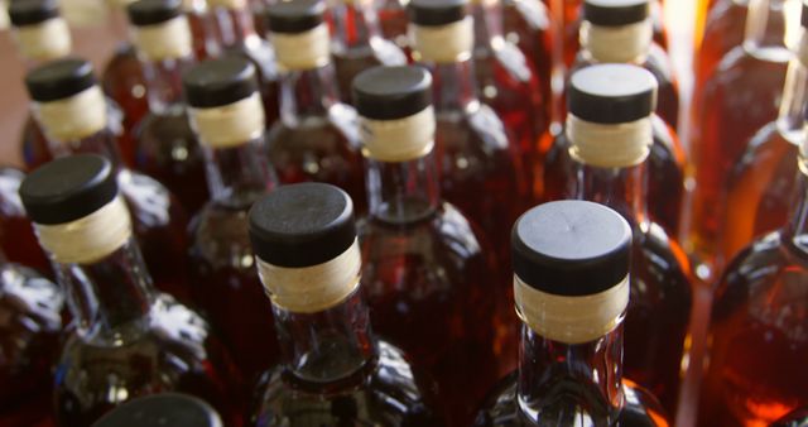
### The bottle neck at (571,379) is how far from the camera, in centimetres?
39.6 cm.

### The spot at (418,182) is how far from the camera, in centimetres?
48.6 cm.

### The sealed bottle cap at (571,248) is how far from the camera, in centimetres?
35.9 cm.

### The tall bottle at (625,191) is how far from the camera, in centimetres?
45.7 cm.

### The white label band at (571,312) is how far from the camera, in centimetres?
36.3 cm.

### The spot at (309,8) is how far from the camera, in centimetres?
52.7 cm.

